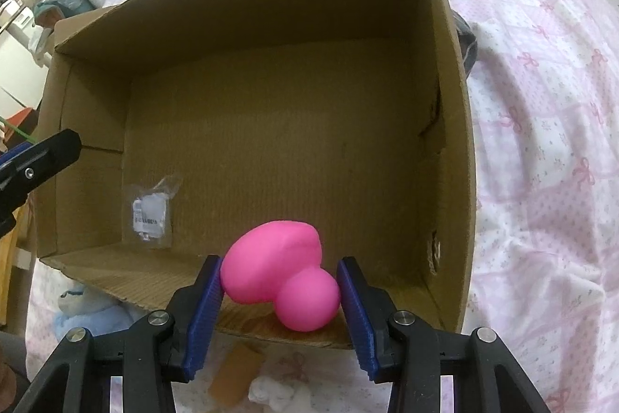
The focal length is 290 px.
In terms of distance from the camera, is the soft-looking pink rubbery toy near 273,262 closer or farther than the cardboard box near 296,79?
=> closer
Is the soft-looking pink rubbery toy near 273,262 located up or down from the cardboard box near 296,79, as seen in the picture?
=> down
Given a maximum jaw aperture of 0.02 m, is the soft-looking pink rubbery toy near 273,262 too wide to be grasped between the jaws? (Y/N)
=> Y
